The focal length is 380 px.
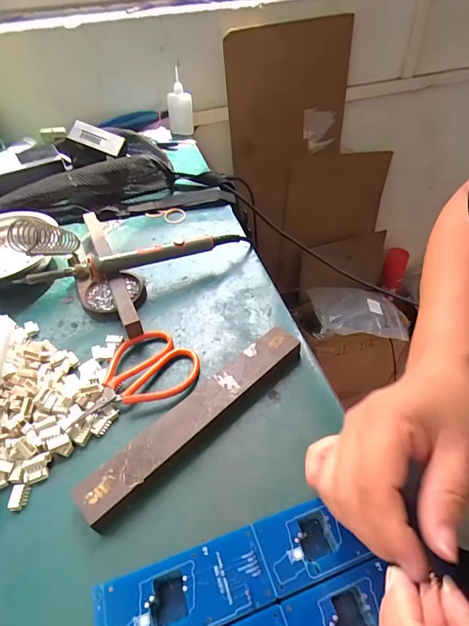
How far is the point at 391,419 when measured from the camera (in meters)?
0.194

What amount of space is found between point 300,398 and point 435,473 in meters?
0.142

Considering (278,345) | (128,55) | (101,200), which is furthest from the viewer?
(128,55)

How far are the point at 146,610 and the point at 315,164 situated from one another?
0.861 meters

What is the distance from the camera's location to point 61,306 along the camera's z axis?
414 mm

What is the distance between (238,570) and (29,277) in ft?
1.009

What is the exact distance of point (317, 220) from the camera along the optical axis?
2.954 ft

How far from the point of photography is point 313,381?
33.4cm

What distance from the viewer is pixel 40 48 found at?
0.601 meters

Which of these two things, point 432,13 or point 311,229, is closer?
point 432,13

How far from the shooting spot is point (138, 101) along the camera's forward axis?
27.30 inches

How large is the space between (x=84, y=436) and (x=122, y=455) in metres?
0.046

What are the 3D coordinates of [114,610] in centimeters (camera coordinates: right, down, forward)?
(-6.6, 16.4, 20.7)

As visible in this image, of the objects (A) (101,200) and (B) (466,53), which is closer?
(A) (101,200)

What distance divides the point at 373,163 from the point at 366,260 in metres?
0.285

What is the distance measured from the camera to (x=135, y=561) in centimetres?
24.0

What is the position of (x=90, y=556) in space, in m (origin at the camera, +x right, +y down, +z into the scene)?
(-0.093, 0.157, 0.242)

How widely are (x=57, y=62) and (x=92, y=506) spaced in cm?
69.0

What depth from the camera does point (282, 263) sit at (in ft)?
3.225

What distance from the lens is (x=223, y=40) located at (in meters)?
0.664

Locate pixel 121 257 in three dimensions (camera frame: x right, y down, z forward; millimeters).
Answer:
(-118, -58, 392)

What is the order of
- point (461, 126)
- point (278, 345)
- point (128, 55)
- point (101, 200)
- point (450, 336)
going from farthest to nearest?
point (461, 126)
point (128, 55)
point (101, 200)
point (278, 345)
point (450, 336)

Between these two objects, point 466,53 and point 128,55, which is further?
point 466,53
